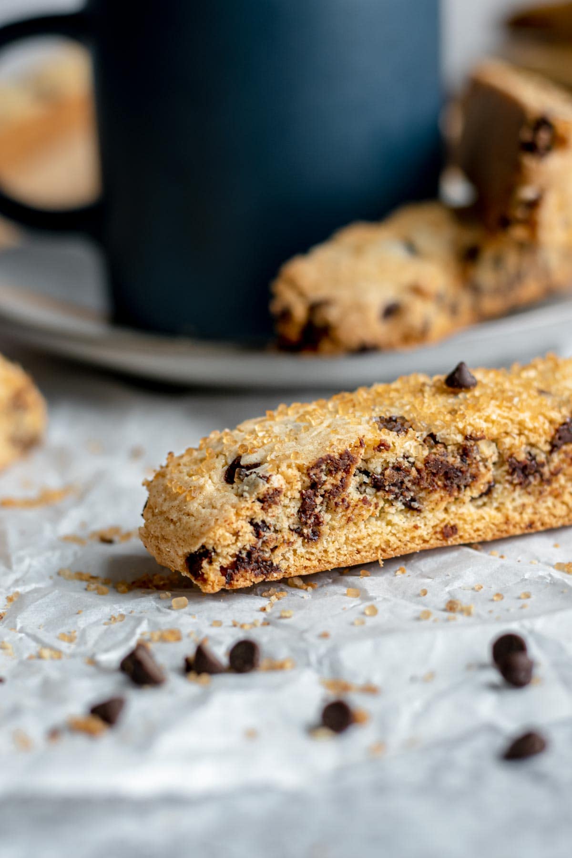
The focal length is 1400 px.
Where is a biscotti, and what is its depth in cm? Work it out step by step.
Pixel: (375, 285)
Edges: (277, 319), (474, 242)
Size in the image = √((474 − 277)² + (319 − 242)²) = 212 px
Real size ≈ 4.9 cm
Distance from the camera = focal length × real size / size in the image = 1400 × 4.9 / 212 = 32.4 cm
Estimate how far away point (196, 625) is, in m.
0.248
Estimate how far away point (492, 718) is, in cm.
22.6
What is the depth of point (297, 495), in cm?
25.4
